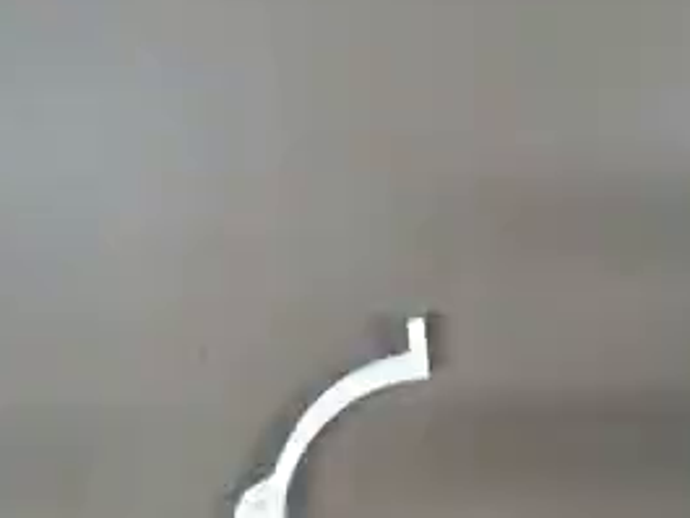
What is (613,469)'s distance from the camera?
361mm

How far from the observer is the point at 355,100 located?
357 millimetres

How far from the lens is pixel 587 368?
0.36 meters

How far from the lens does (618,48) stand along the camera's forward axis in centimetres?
35.1

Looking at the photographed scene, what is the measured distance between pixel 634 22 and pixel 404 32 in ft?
0.26

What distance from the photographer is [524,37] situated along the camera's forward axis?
1.158ft

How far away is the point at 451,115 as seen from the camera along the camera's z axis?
356 millimetres

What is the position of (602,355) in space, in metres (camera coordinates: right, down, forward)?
(0.093, 0.035, 0.358)

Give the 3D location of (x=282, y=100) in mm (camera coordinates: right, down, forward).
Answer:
(-21, -55, 359)

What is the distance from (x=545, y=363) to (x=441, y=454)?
0.165ft

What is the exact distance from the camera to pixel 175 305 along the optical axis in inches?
14.38

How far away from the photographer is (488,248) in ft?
1.18

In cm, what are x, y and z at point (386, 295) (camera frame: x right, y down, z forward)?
(1.5, 1.3, 36.1)

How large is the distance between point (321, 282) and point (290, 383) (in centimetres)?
3.9

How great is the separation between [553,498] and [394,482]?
0.06 m

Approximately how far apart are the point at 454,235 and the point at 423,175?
0.02 m

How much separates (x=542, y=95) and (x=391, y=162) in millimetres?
58

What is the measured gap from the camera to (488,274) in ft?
1.18
